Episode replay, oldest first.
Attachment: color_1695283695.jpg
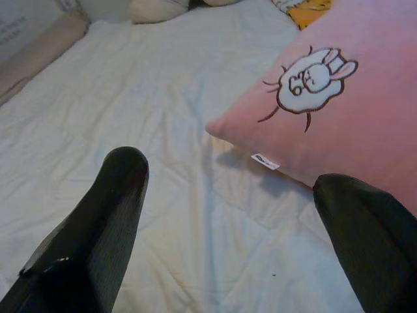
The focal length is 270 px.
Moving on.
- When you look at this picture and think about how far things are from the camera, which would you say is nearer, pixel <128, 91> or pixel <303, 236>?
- Pixel <303, 236> is in front.
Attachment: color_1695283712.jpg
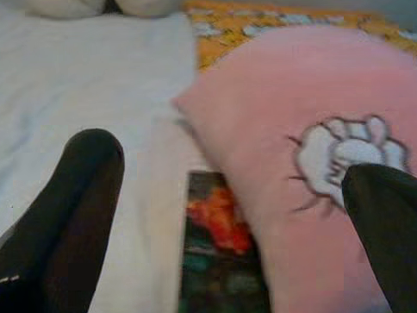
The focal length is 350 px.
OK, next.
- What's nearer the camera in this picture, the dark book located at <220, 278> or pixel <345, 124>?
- pixel <345, 124>
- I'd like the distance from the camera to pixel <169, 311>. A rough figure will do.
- Estimated at 0.31 m.
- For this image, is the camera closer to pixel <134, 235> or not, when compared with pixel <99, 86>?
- Yes.
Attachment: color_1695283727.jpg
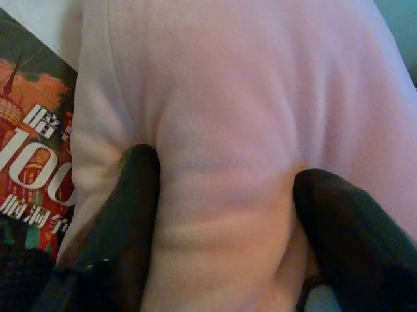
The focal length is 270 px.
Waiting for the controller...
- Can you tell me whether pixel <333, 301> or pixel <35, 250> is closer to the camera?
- Should be pixel <333, 301>.
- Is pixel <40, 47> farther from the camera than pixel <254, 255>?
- Yes.
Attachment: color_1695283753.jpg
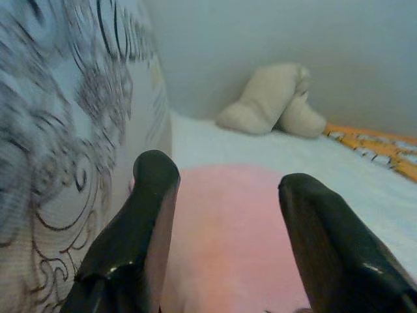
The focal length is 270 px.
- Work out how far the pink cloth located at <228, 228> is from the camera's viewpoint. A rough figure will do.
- 0.23 m from the camera.
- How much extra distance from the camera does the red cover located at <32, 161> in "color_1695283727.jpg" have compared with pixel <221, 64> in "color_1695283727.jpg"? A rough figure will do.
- About 0.04 m.
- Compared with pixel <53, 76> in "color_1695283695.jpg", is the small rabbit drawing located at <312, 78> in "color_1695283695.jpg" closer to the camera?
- Yes.
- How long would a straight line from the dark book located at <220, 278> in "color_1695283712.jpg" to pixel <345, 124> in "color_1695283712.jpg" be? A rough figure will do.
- Close to 0.17 m.
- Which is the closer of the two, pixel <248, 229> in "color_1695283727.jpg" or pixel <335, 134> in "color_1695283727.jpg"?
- That's pixel <248, 229> in "color_1695283727.jpg".
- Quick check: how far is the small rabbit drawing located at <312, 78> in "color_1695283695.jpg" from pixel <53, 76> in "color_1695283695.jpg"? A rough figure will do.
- Estimated: 0.80 m.
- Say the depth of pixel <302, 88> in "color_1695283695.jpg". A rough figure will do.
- That's 0.26 m.
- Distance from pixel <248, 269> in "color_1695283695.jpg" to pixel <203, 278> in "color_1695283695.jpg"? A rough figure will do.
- Around 0.04 m, point to point.
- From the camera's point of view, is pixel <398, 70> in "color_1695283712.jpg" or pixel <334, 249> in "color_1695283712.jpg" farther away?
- Pixel <398, 70> in "color_1695283712.jpg" is farther.
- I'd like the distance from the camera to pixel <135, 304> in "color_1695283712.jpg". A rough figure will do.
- Around 0.31 m.
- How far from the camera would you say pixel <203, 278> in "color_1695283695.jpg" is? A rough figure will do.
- I'd estimate 0.26 m.
